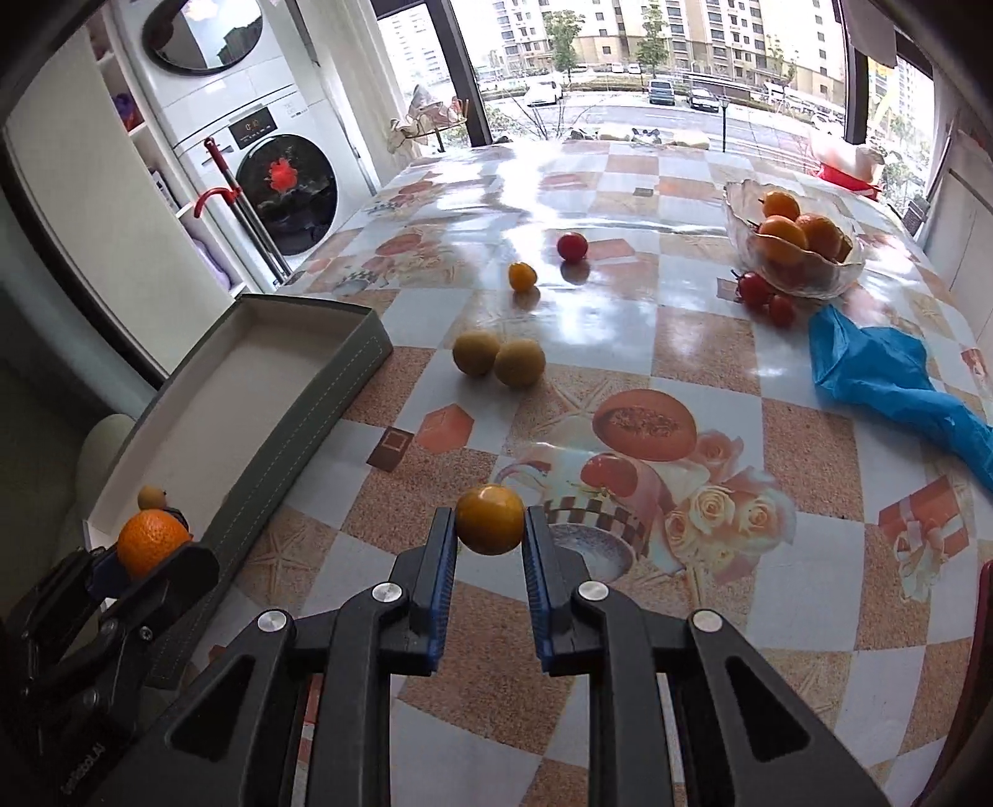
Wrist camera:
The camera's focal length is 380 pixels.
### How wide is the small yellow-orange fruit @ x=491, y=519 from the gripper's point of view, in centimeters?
2.1 centimeters

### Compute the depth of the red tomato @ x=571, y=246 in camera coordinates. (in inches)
9.8 inches

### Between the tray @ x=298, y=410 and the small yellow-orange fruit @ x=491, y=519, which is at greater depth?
the tray

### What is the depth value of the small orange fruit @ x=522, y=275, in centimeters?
24.5 centimeters

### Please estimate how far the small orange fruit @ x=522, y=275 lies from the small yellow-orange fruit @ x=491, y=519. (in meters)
0.187 meters

